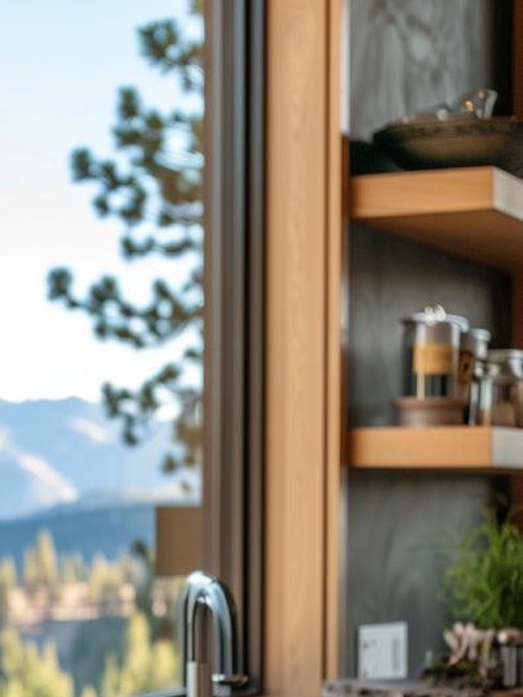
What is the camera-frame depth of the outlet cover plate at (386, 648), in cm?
325.1
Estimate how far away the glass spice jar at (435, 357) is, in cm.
306.1
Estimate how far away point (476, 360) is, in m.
3.121
